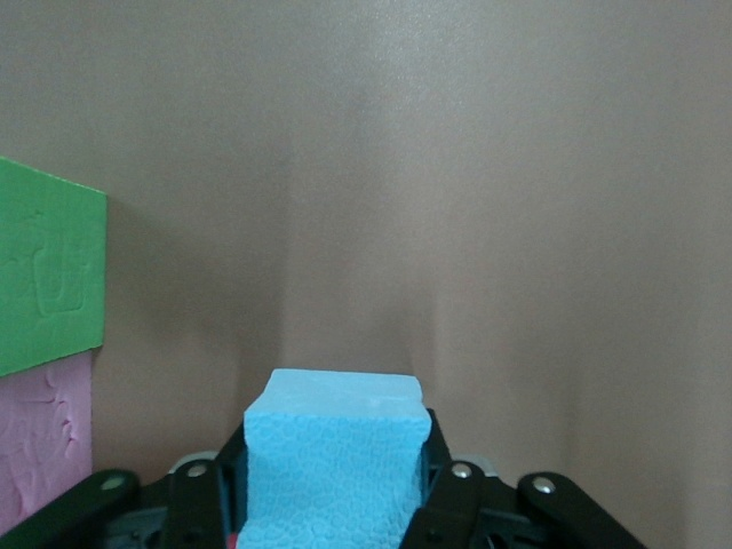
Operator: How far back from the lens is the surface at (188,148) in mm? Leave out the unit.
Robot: 178
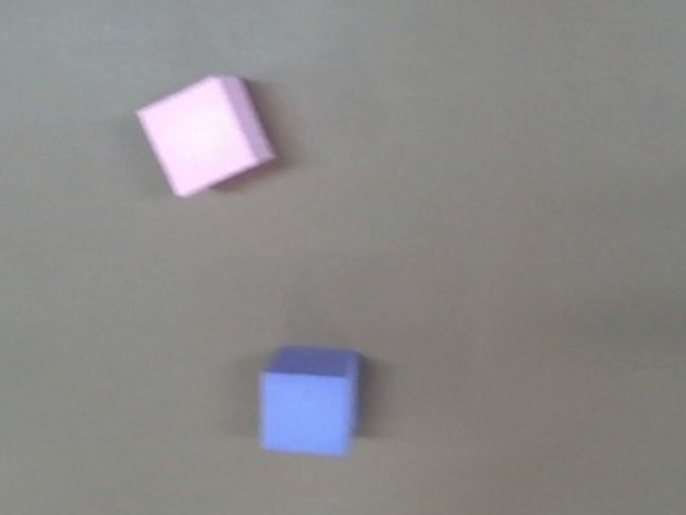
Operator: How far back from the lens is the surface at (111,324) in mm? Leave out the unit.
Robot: 672
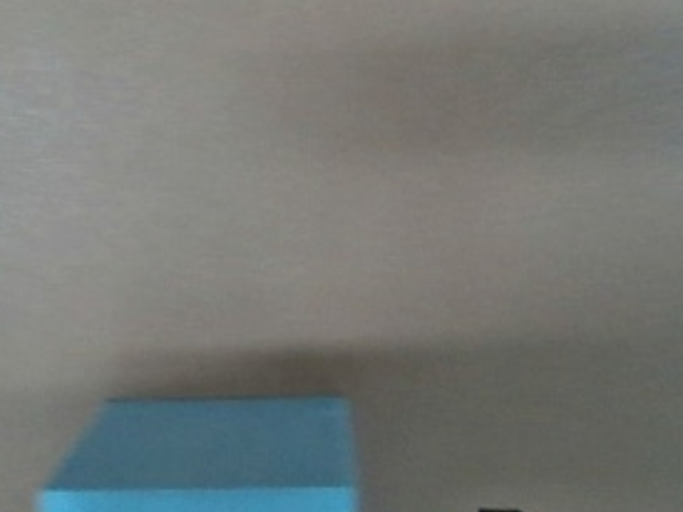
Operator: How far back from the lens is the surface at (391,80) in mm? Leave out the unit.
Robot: 232
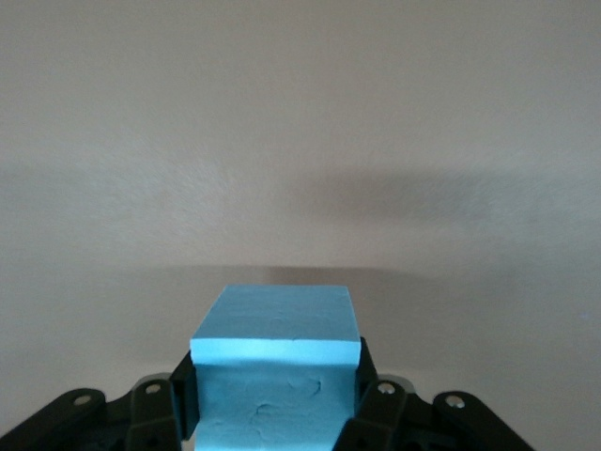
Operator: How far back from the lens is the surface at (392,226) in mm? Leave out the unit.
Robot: 233
